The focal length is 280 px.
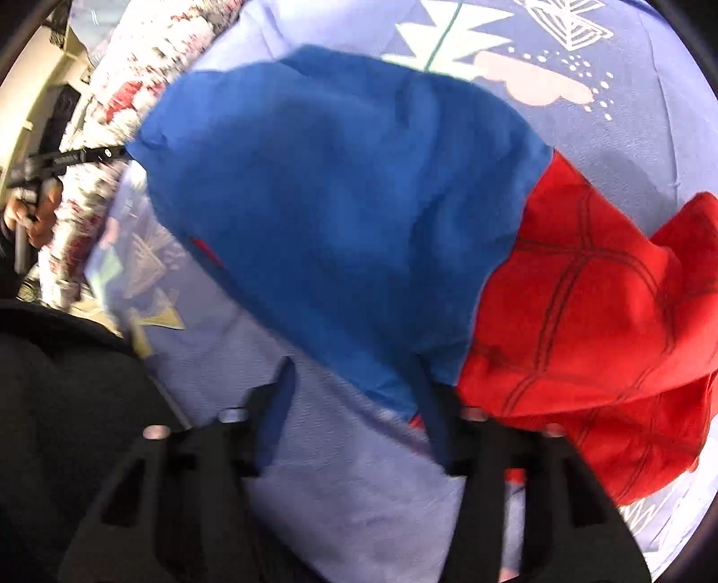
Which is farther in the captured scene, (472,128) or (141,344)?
(141,344)

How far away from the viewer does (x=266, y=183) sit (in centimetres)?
14.3

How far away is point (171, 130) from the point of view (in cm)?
17.9

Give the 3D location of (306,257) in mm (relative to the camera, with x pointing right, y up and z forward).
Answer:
(-26, 20, 142)

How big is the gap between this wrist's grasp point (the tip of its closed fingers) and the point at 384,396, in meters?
0.021

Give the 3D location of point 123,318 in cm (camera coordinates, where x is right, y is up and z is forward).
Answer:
(-23.7, -2.3, 20.7)

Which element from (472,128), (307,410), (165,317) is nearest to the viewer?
(472,128)

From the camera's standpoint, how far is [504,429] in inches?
2.61

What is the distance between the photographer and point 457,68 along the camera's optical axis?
0.423ft

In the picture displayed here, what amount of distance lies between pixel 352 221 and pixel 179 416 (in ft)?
0.621

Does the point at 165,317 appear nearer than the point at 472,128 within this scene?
No

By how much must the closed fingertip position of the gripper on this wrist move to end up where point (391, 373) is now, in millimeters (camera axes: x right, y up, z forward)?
(17, -2, 4)

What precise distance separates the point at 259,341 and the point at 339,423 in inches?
2.70

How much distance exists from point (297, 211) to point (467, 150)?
9.6 cm

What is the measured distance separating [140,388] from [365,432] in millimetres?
183

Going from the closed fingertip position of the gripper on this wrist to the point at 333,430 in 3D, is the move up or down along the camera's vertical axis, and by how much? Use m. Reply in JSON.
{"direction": "down", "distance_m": 0.038}

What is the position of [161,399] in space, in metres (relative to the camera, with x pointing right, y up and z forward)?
(-0.155, -0.083, 0.169)

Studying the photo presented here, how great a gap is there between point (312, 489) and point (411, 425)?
7.7 centimetres

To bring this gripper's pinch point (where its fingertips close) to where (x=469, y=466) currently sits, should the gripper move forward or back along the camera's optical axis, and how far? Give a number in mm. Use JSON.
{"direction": "back", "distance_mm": 68}

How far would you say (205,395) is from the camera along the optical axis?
0.167 metres

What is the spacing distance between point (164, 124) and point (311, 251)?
222mm

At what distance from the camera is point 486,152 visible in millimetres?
116

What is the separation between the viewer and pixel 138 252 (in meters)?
0.209

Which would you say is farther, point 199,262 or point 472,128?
point 199,262

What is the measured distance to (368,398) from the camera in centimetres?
14.1

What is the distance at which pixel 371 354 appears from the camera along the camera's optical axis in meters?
0.136

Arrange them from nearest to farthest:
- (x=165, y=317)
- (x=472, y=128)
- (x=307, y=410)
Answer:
(x=472, y=128), (x=307, y=410), (x=165, y=317)
